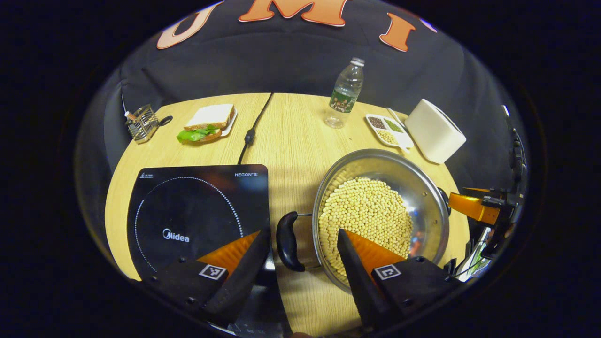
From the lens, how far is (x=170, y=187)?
0.540 feet

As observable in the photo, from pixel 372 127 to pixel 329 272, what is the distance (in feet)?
1.316

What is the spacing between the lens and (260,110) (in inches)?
15.12

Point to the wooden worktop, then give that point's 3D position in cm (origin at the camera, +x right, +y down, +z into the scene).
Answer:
(291, 141), at (-1.8, -7.4, 31.6)

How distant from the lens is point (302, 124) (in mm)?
360

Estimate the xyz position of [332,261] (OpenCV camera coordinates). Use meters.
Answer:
(0.042, 0.130, 0.156)

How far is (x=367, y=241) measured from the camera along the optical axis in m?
0.113

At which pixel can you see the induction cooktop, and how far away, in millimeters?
[197,211], 154 millimeters

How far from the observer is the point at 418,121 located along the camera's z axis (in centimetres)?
34.9

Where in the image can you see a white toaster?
(434, 131)

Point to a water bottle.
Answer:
(346, 94)

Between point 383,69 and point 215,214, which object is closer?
point 215,214

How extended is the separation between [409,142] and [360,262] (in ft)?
1.426

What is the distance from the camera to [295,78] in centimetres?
43.6

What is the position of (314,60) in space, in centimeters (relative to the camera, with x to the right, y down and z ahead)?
(5.0, -41.2, 36.1)

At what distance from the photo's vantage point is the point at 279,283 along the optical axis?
14.8cm

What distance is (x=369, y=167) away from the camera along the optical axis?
23.7 cm

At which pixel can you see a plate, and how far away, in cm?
(228, 126), 30.9 cm

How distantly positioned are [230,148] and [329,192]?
21.9 cm

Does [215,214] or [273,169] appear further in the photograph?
[273,169]

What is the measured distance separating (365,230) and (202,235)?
22.6 centimetres

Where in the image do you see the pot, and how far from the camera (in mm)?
(380, 211), 218 mm
